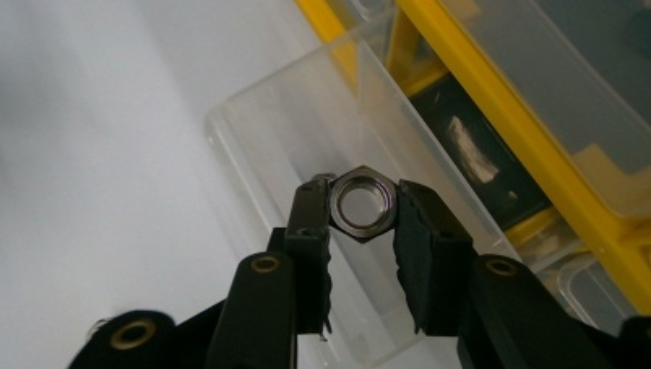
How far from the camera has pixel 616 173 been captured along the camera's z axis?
0.112 m

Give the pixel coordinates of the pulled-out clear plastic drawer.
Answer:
[276, 150]

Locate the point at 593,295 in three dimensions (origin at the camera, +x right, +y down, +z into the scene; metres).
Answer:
(0.114, 0.047, 0.149)

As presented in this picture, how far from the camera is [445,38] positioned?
13.4 cm

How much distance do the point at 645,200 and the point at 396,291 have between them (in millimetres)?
140

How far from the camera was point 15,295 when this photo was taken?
242 millimetres

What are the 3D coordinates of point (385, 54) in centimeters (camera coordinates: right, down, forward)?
(3.2, -7.0, 18.9)

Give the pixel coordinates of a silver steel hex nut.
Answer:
[361, 204]

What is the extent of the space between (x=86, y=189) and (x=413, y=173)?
23.3cm

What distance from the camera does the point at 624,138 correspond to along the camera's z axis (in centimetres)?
11.2

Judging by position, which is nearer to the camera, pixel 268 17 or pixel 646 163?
pixel 646 163

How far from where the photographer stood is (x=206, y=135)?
260 millimetres

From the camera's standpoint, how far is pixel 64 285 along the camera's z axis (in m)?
0.241

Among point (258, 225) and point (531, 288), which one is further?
point (258, 225)

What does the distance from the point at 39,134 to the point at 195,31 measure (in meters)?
0.144

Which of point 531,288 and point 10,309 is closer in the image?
point 531,288

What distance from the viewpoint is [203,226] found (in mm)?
243

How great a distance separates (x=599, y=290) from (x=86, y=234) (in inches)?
12.03

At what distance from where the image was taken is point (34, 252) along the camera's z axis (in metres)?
0.249
